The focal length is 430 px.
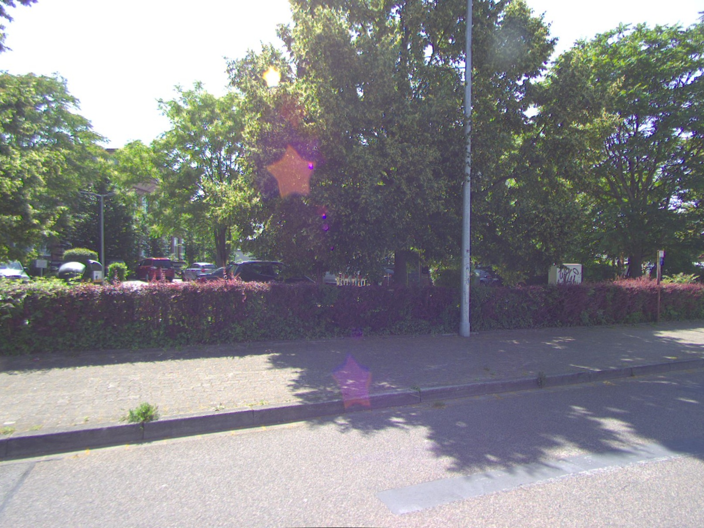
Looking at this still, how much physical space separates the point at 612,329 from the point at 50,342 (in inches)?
447

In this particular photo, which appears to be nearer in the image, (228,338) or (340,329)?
(228,338)

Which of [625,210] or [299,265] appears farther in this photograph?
[625,210]

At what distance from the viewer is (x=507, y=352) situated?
7.31 m

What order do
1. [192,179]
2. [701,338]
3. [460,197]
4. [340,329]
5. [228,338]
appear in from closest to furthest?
[228,338], [340,329], [460,197], [701,338], [192,179]

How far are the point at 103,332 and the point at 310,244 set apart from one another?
445 cm

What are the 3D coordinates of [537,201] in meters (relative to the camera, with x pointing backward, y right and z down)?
(-10.17, 4.27, -1.39)

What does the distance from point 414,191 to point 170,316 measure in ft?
17.5

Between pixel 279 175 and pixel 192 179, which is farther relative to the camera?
pixel 192 179

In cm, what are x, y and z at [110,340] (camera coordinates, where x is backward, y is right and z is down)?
(-645, -367, 111)

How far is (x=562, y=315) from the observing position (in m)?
11.0

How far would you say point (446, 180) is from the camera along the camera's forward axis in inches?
348

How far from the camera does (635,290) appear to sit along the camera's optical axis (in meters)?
12.4

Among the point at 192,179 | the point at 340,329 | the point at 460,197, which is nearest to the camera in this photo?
the point at 340,329

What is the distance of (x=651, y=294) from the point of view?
12645 millimetres

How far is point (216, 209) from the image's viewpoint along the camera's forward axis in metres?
9.96

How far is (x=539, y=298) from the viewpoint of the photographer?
35.0 feet

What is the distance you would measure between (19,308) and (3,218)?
252cm

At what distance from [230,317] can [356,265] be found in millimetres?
3561

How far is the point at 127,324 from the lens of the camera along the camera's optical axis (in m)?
6.60

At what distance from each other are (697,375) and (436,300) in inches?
170

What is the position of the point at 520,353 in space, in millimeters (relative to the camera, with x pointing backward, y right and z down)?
(-7340, 2818, 1451)

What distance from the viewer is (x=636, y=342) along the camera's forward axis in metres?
9.06
